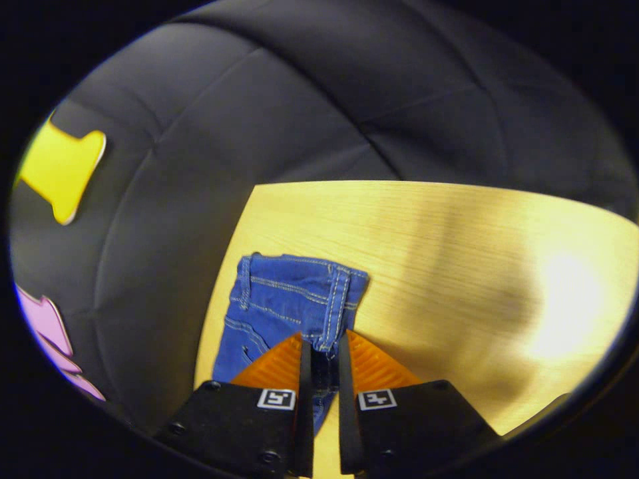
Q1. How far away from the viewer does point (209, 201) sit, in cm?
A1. Roughly 33.2 centimetres.

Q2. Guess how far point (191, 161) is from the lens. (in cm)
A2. Roughly 28.5 centimetres.

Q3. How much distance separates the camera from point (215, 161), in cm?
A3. Roughly 31.7 centimetres.

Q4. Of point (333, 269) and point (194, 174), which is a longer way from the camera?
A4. Point (194, 174).

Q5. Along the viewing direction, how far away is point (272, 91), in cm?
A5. Roughly 31.5 centimetres.

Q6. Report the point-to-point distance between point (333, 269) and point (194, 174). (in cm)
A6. Roughly 30.1 centimetres.

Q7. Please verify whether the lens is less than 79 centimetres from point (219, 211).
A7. Yes.

